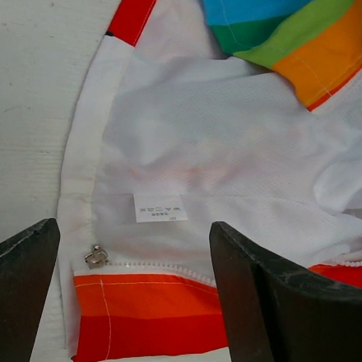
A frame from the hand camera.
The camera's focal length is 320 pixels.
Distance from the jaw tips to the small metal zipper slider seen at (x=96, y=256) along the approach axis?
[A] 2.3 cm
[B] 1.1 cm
[A]
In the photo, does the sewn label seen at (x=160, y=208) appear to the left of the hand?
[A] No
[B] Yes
[A]
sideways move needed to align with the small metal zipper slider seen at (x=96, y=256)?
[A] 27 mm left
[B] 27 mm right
[A]
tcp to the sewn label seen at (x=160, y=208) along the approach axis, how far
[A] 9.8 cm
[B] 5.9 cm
[B]
